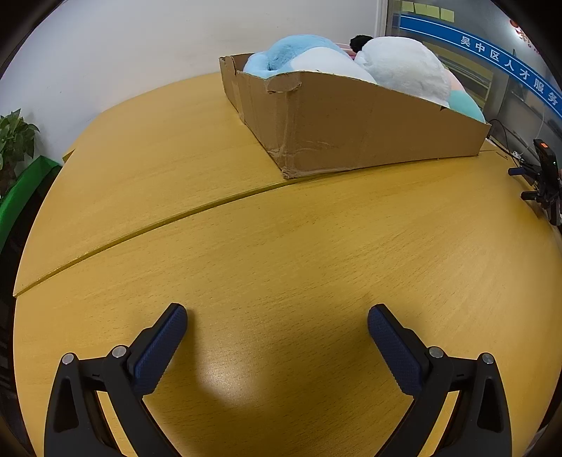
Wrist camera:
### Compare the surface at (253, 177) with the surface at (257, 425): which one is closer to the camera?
Pretty sure it's the surface at (257, 425).

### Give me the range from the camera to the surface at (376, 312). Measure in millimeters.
106mm.

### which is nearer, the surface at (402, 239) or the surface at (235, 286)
the surface at (235, 286)

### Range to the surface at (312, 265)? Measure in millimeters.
I'd estimate 154mm.

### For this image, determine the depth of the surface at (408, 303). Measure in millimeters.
It's roughly 135mm from the lens.

